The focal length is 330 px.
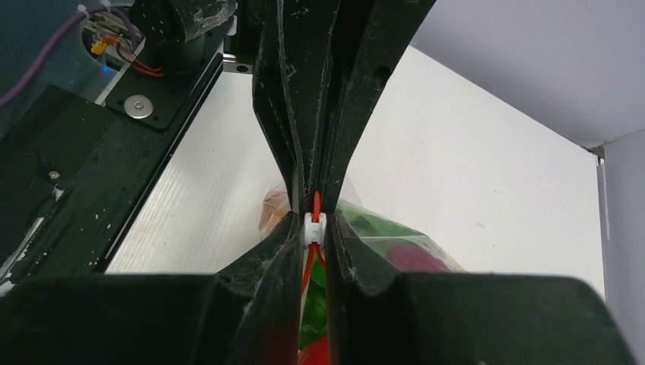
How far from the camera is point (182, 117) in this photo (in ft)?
1.269

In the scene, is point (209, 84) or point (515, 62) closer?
point (209, 84)

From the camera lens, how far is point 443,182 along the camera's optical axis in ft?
1.635

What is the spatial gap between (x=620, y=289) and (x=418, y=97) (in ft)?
1.559

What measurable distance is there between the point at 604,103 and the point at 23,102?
87.8cm

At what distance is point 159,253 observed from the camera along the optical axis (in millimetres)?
335

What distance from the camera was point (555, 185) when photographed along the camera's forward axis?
0.588 meters

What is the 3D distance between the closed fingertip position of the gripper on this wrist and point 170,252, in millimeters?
250

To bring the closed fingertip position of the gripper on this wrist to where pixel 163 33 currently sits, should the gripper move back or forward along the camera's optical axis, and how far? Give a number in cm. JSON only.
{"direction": "forward", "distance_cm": 15.3}

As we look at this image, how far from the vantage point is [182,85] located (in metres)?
0.393

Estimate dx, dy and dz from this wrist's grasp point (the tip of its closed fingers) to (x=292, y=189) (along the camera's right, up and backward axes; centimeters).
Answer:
(-1.1, 1.4, -1.2)

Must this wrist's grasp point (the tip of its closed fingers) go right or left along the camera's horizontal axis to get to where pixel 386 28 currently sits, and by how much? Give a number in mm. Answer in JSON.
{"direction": "right", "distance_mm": 26}

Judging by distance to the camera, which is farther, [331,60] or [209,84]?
[209,84]

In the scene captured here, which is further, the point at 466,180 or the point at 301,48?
the point at 466,180

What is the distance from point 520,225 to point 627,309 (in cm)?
23.2

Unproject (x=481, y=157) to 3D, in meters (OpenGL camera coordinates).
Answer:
(0.269, 0.039, -0.543)

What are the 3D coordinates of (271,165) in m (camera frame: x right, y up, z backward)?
(-0.061, 0.019, -0.409)

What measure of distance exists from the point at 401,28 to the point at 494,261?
0.468 m

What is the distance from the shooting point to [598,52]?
0.525 m

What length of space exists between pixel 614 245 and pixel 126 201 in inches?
30.94

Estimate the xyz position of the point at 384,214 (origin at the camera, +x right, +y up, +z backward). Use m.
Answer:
(0.087, -0.046, -0.443)

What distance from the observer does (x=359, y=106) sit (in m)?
0.132

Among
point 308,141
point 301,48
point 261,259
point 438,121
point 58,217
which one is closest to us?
point 261,259

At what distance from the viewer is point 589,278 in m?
0.541

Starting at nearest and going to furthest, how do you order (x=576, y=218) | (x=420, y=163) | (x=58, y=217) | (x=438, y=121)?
(x=58, y=217) < (x=420, y=163) < (x=438, y=121) < (x=576, y=218)

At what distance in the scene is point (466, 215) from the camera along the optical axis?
0.493m

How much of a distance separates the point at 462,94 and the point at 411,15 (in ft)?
1.717
